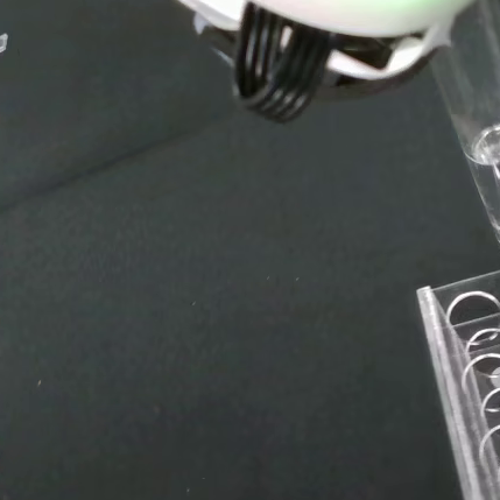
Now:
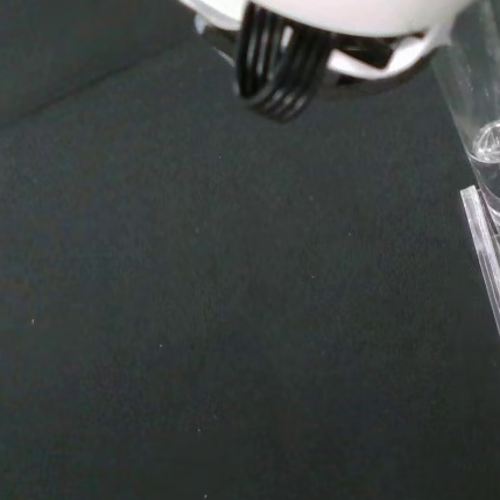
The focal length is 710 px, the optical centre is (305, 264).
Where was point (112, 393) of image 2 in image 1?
[109, 452]
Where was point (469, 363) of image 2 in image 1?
[430, 435]
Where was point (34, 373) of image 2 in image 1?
[38, 431]
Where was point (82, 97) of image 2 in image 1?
[94, 177]
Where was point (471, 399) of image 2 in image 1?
[431, 468]
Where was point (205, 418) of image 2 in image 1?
[193, 479]
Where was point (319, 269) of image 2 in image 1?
[302, 344]
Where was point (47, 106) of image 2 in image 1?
[62, 183]
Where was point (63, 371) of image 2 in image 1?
[65, 430]
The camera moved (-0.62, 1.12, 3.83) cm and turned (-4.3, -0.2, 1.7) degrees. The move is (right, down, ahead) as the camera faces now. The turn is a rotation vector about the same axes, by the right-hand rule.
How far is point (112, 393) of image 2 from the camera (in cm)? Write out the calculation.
Match in image 1: (109, 452)
Lens distortion: small
Corrected for the turn = (109, 452) rotated by (4.3, 0.2, -1.7) degrees = (120, 401)
Disparity in x = 120 - 112 = 8 px, too small to triangulate
Depth by eye ≈ 34.0 cm
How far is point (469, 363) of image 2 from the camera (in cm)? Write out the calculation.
Match in image 1: (430, 435)
Lens distortion: small
Corrected for the turn = (430, 435) rotated by (4.3, 0.2, -1.7) degrees = (435, 376)
Disparity in x = 435 - 469 = -34 px
Pixels from centre = 435 - 305 = 130 px
Depth = (focal length × move right - pixels from centre × move ahead) / disparity = (710 × (-0.62) - 130 × 3.83) / (-34) = (-440.2 - 497.9) / (-34) = -938.1 / (-34) = 27.6 cm
